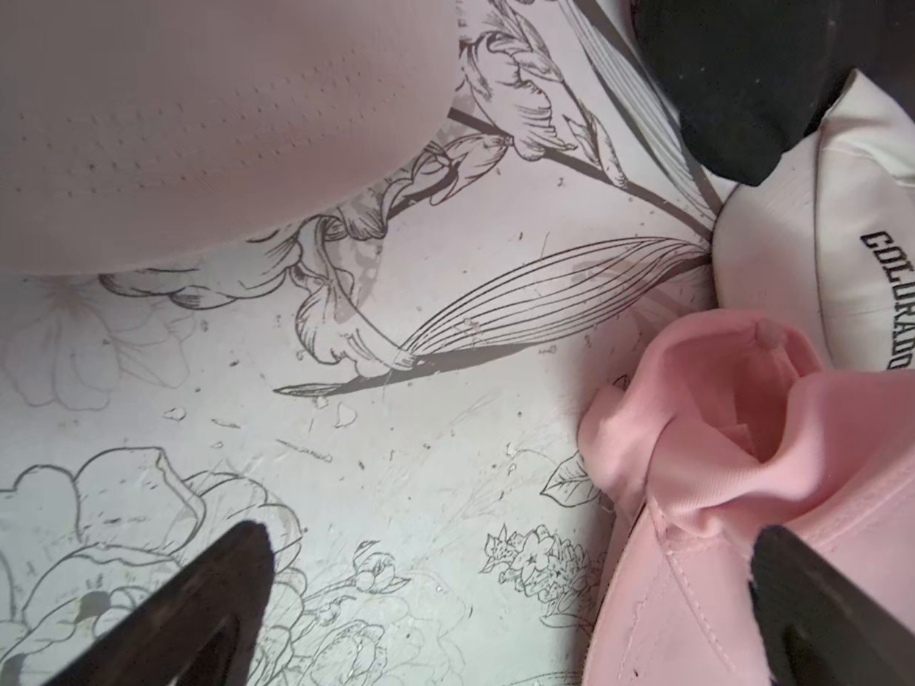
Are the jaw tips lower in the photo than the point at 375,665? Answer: Nope
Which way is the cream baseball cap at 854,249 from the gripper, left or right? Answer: right
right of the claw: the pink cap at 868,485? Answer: Yep
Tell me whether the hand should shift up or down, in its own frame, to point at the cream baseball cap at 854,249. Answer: Down
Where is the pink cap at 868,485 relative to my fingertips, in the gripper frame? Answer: Right: 11.7 cm, down: 4.4 cm, forward: 5.3 cm
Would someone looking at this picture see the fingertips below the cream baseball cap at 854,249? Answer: Yep
